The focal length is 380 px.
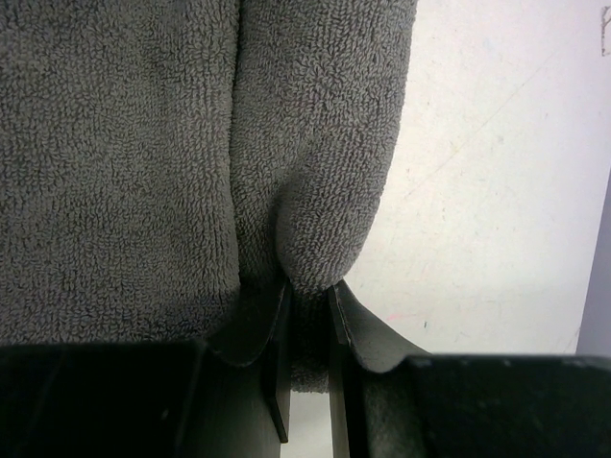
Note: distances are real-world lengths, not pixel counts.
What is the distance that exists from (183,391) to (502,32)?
310 millimetres

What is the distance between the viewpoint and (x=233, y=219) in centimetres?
13.0

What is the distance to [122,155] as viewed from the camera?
0.12 meters

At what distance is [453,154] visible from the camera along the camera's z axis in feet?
0.80

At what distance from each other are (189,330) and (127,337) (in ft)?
0.06

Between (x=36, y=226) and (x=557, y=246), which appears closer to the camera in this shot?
(x=36, y=226)

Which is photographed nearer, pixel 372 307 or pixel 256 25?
pixel 256 25

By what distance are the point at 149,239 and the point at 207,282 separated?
2.3 cm

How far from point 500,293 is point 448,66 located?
0.19m

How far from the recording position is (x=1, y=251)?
10.5 centimetres

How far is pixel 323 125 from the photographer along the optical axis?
11.8 centimetres

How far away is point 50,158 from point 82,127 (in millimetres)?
12

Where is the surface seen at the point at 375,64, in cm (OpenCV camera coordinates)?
(2.1, -5.1, 11.6)

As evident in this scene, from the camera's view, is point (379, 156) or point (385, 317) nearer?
point (379, 156)

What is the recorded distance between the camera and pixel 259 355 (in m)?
0.07

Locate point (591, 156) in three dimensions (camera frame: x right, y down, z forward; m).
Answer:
(0.297, -0.076, 0.383)

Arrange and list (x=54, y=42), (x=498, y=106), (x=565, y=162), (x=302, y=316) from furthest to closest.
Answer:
1. (x=565, y=162)
2. (x=498, y=106)
3. (x=302, y=316)
4. (x=54, y=42)

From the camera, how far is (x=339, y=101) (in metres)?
0.12

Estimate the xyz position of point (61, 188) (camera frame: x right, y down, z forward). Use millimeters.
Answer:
(-70, -12, 108)

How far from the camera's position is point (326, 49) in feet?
0.37

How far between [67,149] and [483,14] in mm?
257

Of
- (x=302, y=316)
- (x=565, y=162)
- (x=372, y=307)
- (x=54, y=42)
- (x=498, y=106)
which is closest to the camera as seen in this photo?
(x=54, y=42)

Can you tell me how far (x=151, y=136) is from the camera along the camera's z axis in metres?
0.12
